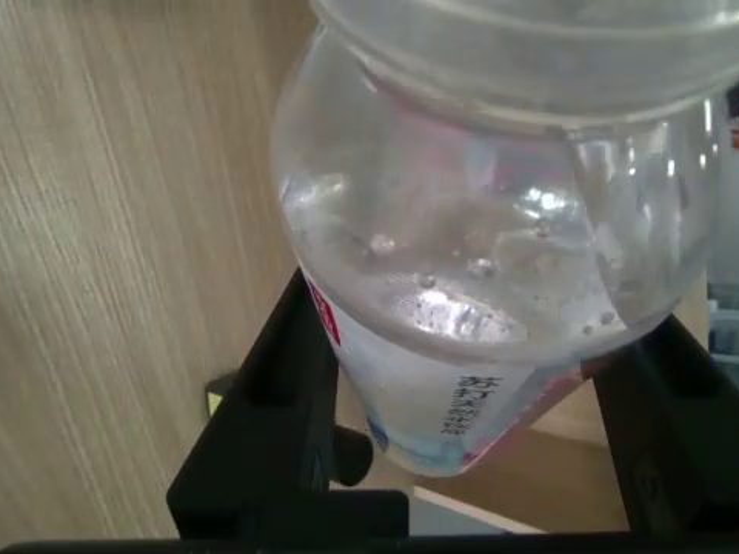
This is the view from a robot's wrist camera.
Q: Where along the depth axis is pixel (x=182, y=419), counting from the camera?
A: 35.7 cm or so.
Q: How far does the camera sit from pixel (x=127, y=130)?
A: Depth: 32.3 cm.
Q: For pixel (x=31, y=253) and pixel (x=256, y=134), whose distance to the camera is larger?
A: Pixel (x=256, y=134) is further.
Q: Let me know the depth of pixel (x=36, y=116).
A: Around 28.9 cm.
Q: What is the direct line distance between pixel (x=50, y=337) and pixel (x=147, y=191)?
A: roughly 10.3 cm
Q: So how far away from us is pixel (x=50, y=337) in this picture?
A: 29.8 cm, roughly.
